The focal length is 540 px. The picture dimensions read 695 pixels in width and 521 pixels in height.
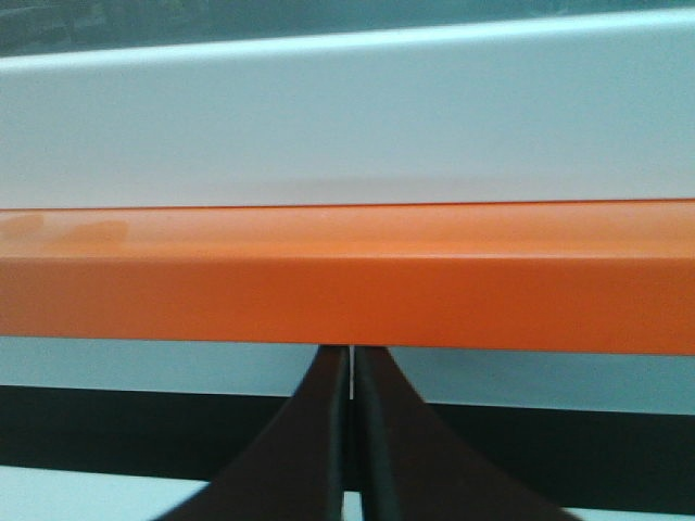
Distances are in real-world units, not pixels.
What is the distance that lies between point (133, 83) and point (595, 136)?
96 mm

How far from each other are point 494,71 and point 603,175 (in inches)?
1.25

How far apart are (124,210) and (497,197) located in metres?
0.091

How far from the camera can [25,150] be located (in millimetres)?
132

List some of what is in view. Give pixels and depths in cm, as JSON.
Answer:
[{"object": "orange bar", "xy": [348, 272], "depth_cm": 10.8}]

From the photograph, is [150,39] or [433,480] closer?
[433,480]

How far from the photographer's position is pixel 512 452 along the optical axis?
0.583ft

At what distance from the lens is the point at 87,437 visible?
0.204 m

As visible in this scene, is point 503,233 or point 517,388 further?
point 517,388

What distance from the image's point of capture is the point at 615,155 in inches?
4.24

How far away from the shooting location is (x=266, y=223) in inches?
4.81

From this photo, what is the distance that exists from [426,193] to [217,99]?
0.163ft

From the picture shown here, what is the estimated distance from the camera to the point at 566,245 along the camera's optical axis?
0.344 feet

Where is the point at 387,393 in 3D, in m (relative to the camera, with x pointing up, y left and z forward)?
(-0.026, -0.006, 0.091)

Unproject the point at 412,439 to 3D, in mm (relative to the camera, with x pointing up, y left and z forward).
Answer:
(-28, -9, 77)

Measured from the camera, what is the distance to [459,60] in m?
0.102

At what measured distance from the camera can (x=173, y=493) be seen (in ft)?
0.653

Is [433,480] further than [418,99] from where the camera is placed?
No
